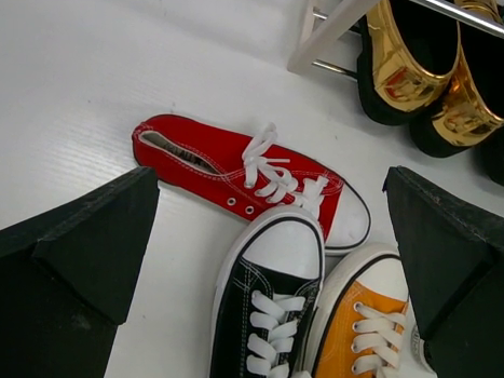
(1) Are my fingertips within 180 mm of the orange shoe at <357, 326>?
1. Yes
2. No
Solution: 2. No
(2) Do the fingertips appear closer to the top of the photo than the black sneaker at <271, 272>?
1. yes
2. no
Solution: 1. yes
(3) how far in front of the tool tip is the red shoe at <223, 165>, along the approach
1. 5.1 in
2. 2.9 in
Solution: 1. 5.1 in
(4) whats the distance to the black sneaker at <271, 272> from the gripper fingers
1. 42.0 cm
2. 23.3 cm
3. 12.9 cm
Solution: 2. 23.3 cm
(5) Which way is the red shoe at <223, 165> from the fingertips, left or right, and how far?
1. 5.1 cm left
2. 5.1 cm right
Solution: 1. 5.1 cm left
